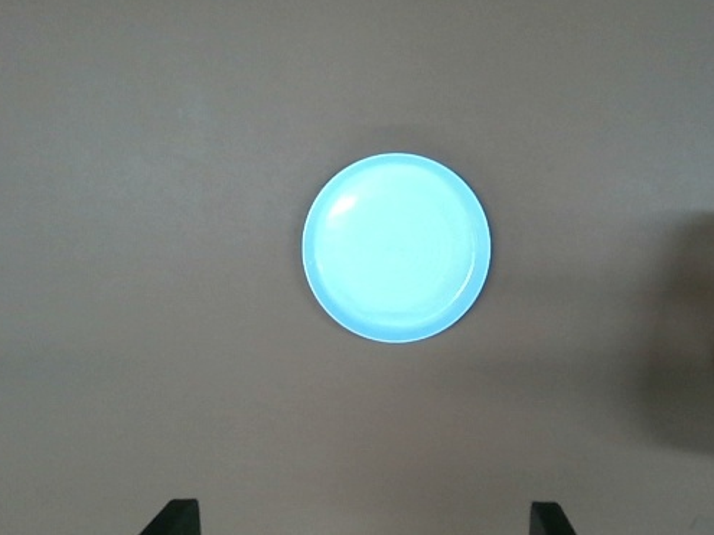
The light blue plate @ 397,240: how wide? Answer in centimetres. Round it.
about 18 cm
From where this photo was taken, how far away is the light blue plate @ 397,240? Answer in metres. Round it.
about 0.56 m
